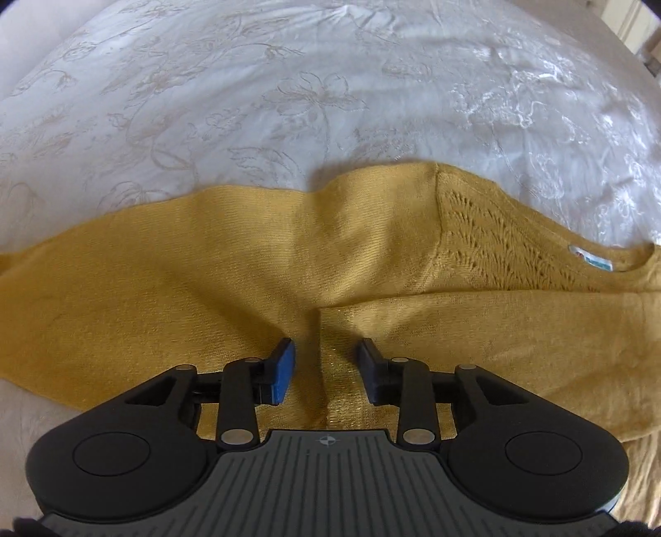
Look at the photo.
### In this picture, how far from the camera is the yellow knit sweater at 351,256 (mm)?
That's 161 millimeters.

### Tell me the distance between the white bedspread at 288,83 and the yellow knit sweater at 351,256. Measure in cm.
Somewhere around 16.5 centimeters.

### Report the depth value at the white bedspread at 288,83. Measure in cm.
About 21.6 centimeters from the camera.

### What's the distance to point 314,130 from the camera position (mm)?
Estimated at 194 millimeters.

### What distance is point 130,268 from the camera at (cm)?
Estimated at 15.1 centimeters.

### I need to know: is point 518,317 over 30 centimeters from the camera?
no

